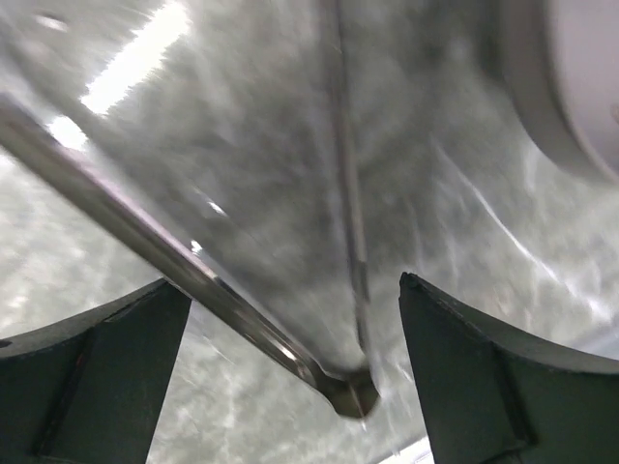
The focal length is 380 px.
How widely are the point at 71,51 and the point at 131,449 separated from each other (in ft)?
0.377

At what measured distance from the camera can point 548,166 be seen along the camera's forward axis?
149 millimetres

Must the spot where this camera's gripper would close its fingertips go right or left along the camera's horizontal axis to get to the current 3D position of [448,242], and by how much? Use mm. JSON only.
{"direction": "right", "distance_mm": 65}

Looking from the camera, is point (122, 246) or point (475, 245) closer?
point (122, 246)

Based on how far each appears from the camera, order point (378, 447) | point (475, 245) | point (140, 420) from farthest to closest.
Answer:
point (378, 447) → point (475, 245) → point (140, 420)

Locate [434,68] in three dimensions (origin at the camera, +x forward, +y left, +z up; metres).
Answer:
(0.126, -0.042, 0.056)

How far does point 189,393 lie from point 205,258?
7.9cm

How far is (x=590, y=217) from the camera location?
0.536 ft

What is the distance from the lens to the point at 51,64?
0.111 metres

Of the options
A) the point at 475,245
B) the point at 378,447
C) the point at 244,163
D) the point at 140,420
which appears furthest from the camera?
the point at 378,447

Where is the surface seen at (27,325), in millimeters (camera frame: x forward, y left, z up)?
(153, 115, -37)

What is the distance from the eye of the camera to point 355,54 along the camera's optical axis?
4.75 inches

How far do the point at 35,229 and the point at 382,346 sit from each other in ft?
0.506

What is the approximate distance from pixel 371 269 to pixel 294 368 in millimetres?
65

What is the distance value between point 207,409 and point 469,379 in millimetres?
149

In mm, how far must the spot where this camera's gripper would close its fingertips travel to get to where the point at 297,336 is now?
39

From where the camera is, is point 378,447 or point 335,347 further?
point 378,447

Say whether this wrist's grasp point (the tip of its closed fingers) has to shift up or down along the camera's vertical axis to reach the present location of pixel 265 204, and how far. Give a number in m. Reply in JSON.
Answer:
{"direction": "up", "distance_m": 0.029}

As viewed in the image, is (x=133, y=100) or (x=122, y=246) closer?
(x=133, y=100)

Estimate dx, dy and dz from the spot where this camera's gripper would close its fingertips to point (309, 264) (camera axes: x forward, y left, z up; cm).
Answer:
(0.7, -0.7, 0.5)

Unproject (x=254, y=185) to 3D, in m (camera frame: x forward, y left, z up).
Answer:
(0.137, 0.019, 0.018)

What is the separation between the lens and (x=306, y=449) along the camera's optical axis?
0.217 m

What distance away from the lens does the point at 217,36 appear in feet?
0.372

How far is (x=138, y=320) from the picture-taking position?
10.6cm

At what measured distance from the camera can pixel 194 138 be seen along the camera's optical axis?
0.416 ft

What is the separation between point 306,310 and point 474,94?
108 mm

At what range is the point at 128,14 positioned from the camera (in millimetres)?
108
